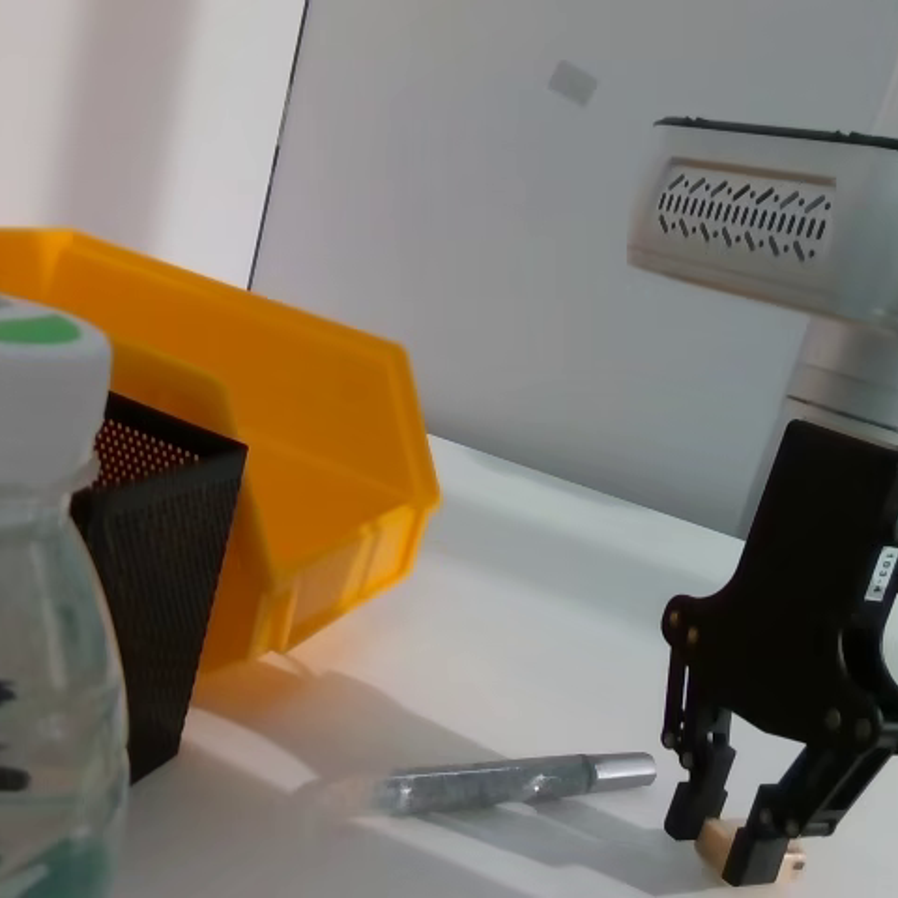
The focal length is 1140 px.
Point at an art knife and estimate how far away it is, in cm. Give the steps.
Pixel: (517, 779)
Endpoints: (478, 763), (482, 808)
Size in pixels = sqrt((482 - 478)^2 + (808 - 763)^2) = 45 px
Actual size: about 1.5 cm
Distance = focal length * actual size / size in pixels = 1140 * 1.5 / 45 = 38.0 cm
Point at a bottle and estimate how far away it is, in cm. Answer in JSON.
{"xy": [2, 620], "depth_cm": 15.0}
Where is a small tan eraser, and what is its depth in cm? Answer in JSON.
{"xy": [723, 844], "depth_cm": 38.9}
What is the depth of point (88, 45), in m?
0.585
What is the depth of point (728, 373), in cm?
79.0
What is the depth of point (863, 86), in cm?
73.4
